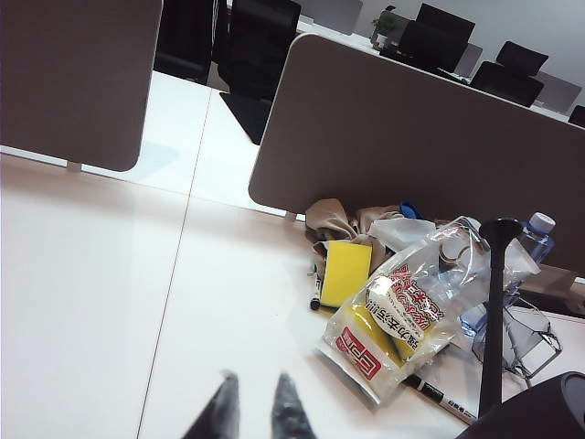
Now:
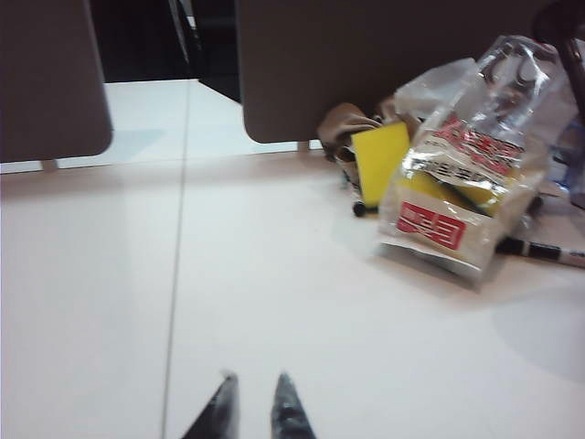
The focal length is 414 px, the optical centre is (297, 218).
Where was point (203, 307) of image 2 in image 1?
[174, 366]
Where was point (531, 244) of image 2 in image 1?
[425, 384]
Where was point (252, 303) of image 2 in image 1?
[211, 373]
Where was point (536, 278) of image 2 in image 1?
[418, 413]
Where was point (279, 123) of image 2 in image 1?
[277, 195]
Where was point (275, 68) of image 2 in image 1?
[290, 156]
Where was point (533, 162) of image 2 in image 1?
[447, 327]
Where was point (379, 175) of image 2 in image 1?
[339, 283]
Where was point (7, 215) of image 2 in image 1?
[32, 214]
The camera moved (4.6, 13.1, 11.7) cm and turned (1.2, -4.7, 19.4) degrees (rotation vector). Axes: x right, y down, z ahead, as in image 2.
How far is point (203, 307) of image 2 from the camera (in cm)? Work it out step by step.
Same point in image 1: (174, 366)
Lens distortion: small
Without the rotation = (174, 366) rotated by (-1.2, 4.7, -19.4) degrees = (265, 400)
Parallax in y = 400 - 307 = 93 px
Pixels from centre = 400 - 218 = 182 px
Depth = (focal length * move down - pixels from centre * move ahead) / parallax = (414 * 13.1 - 182 * 11.7) / 93 = (5423.4 - 2129.4) / 93 = 3294 / 93 = 35.4 cm
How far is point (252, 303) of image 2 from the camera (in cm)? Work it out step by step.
Same point in image 1: (211, 373)
Lens distortion: small
Without the rotation = (211, 373) rotated by (-1.2, 4.7, -19.4) degrees = (302, 396)
Parallax in y = 396 - 303 = 93 px
Pixels from centre = 396 - 218 = 178 px
Depth = (focal length * move down - pixels from centre * move ahead) / parallax = (414 * 13.1 - 178 * 11.7) / 93 = (5423.4 - 2082.6) / 93 = 3340.8 / 93 = 35.9 cm
